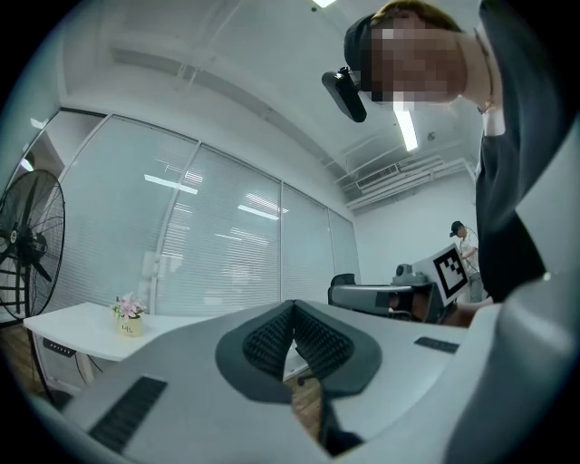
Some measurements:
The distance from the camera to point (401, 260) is 2.2 metres.
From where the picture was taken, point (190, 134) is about 1.0 metres away.
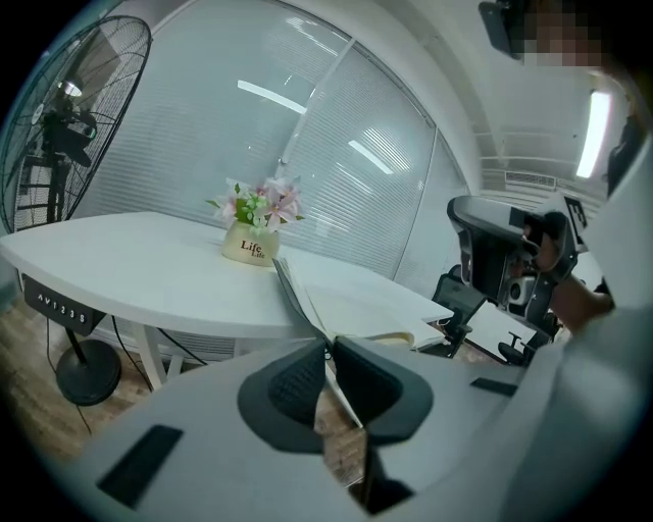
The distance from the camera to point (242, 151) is 0.5 metres.
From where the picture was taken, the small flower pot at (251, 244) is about 0.3 metres away.
